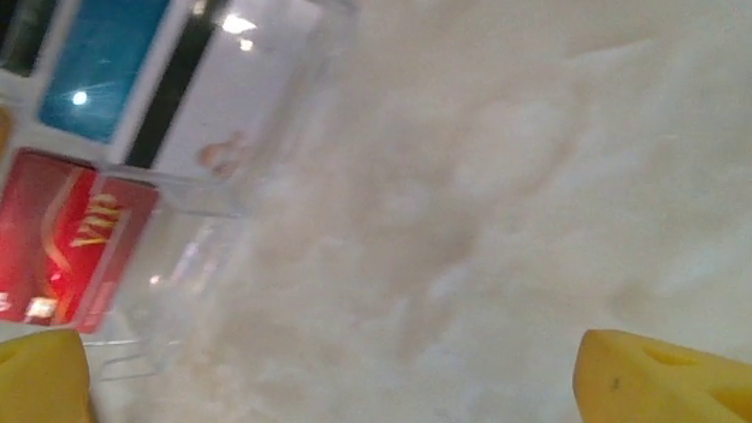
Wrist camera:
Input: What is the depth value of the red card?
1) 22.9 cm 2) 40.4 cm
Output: 1)
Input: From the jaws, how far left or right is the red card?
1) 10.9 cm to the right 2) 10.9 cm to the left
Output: 2)
